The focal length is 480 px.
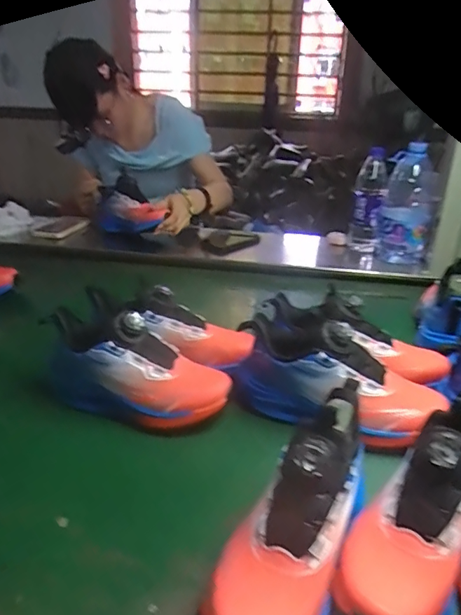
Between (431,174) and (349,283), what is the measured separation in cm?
30.0

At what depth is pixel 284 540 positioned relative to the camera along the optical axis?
35.6 cm

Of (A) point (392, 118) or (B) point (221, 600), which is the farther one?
(A) point (392, 118)

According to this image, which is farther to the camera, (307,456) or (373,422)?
(373,422)

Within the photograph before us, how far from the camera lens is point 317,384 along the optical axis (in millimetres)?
552

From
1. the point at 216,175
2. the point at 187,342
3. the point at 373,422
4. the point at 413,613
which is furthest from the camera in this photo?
the point at 216,175

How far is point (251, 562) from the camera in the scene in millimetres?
349

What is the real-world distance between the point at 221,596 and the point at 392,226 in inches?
34.33

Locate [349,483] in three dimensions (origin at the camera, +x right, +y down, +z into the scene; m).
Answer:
(0.094, 0.139, 0.376)

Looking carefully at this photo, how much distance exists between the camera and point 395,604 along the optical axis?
335 mm

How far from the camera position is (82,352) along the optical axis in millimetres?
561

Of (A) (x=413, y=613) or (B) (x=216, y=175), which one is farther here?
(B) (x=216, y=175)

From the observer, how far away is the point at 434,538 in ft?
1.193

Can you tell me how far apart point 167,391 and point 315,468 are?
24.1cm

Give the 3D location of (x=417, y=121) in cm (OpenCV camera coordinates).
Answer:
(55.5, -55.1, 141.7)

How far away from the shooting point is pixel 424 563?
1.164 feet

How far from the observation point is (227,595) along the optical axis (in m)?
0.337

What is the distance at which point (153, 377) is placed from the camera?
55.9 centimetres

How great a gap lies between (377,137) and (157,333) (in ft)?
3.859

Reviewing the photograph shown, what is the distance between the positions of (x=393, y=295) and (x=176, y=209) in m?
0.524

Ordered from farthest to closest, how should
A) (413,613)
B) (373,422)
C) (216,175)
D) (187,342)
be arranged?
(216,175), (187,342), (373,422), (413,613)

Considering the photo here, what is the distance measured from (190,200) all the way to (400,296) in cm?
54.9

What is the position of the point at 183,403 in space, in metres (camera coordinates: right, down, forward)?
(-0.054, 0.110, 0.552)
